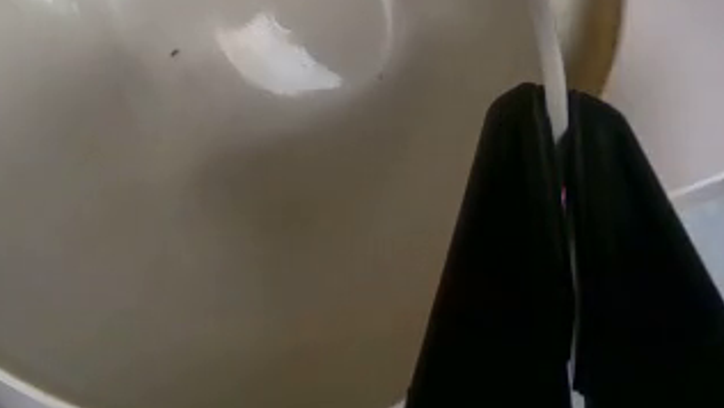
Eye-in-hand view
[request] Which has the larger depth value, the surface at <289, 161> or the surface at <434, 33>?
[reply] the surface at <289, 161>
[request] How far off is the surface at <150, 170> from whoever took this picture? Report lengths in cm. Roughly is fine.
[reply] 21 cm
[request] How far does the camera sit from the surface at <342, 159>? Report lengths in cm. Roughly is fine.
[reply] 20 cm
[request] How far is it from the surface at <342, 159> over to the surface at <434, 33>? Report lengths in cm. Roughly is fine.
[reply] 4 cm
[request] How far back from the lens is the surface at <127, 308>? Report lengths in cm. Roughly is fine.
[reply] 20 cm
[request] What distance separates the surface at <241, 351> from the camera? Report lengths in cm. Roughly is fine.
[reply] 19 cm
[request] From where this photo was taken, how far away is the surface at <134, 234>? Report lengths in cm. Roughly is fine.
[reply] 20 cm
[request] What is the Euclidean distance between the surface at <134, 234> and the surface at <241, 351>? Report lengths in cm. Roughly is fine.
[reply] 4 cm
